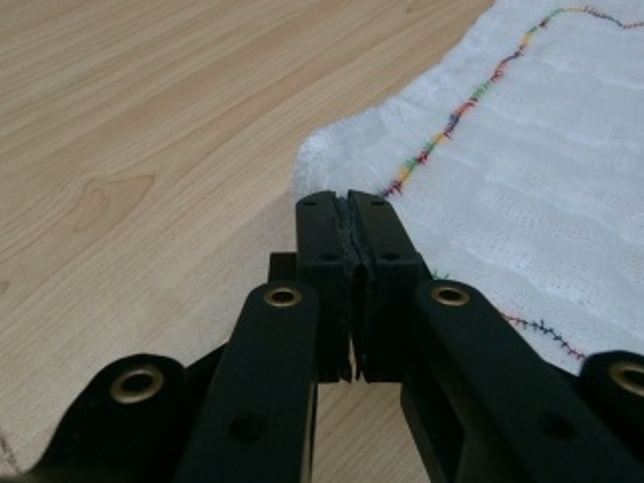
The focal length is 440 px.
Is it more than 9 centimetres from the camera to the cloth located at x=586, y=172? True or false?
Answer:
True.
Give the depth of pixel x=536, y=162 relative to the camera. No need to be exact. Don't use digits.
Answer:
Nineteen centimetres.
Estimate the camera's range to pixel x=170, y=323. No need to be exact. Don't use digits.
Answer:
Fifteen centimetres.
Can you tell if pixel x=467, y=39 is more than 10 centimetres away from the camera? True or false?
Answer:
True.
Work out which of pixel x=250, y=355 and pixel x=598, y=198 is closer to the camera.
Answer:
Pixel x=250, y=355.
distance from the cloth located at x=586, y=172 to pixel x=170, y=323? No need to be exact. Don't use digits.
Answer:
Eighteen centimetres.
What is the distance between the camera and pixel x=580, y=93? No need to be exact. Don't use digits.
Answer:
Twenty-one centimetres.
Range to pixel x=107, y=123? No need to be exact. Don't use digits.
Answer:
Twenty centimetres.
